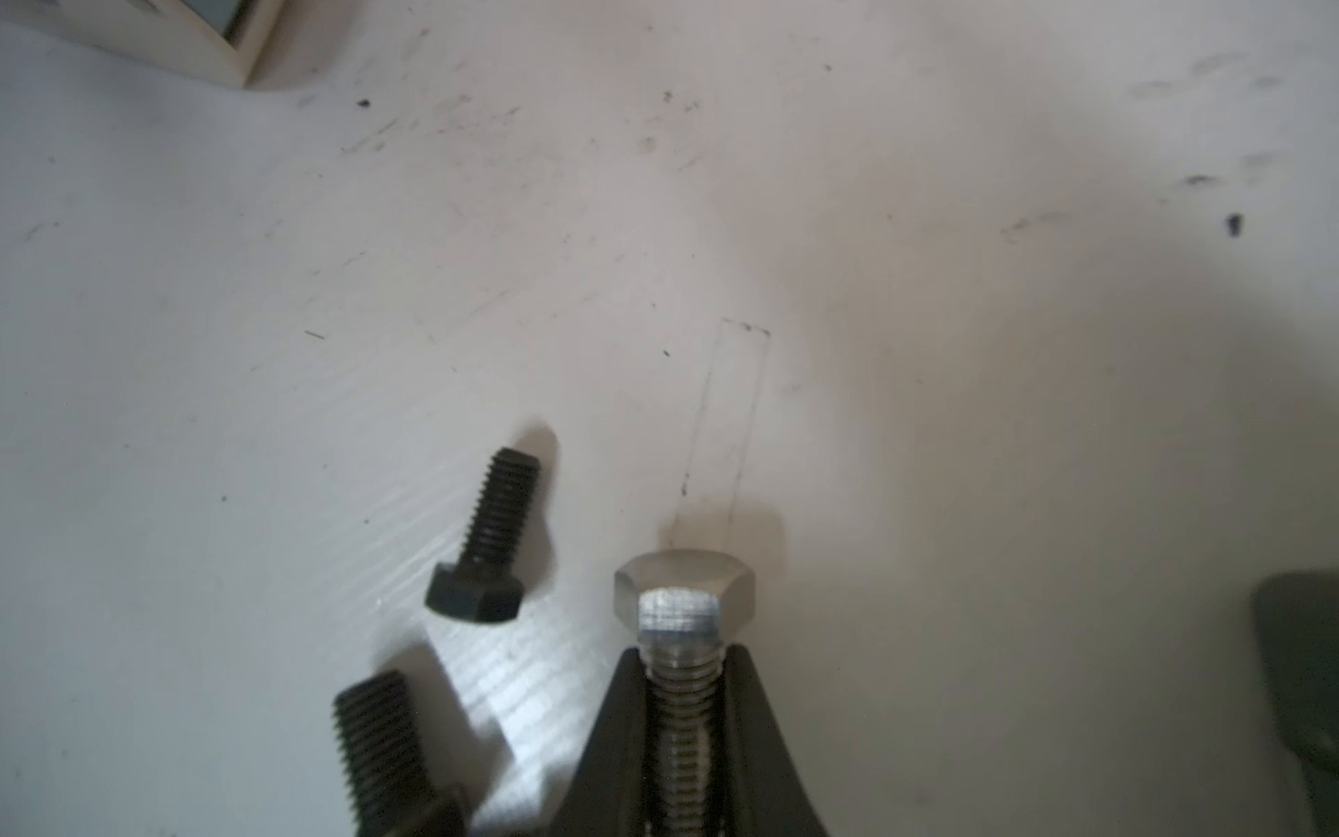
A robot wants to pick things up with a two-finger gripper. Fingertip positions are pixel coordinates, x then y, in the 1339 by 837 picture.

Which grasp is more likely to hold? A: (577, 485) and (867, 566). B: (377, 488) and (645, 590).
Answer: B

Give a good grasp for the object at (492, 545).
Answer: [[426, 505], [592, 557]]

